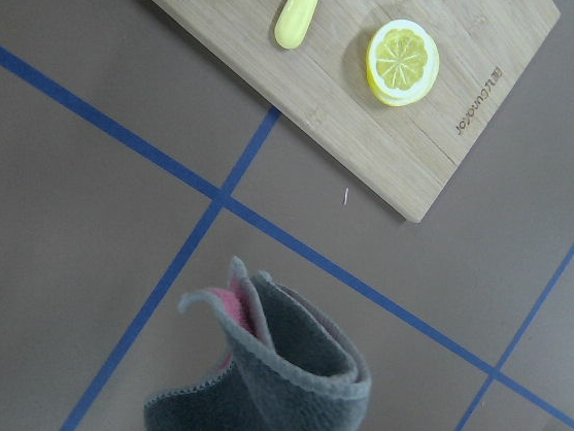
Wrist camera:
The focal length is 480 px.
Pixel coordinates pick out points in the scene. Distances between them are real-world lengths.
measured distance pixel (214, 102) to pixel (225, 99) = 8 millimeters
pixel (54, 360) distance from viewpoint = 347 millimeters
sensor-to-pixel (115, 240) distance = 347 millimeters
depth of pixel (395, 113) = 402 millimeters
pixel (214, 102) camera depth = 354 millimeters
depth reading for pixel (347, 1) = 364 millimeters
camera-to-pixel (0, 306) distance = 326 millimeters
